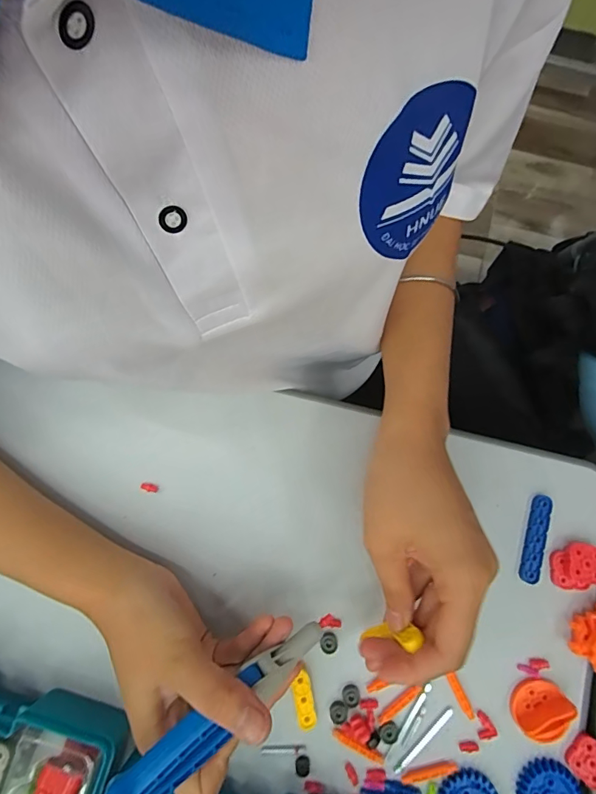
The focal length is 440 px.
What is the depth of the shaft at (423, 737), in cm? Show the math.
Edges: (452, 708), (394, 774)
Real span ~ 5.9 cm
Span in pixels = sqrt((452 - 394)**2 + (774 - 708)**2) = 88 px
Distance from the camera = focal length * real span / span in pixels = 440 * 5.9 / 88 = 29.5 cm
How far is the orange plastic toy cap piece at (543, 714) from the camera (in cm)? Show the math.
Edges: (517, 683), (564, 735)
Real span ~ 4.7 cm
Span in pixels = sqrt((564 - 517)**2 + (735 - 683)**2) = 70 px
Distance from the camera = focal length * real span / span in pixels = 440 * 4.7 / 70 = 29.5 cm
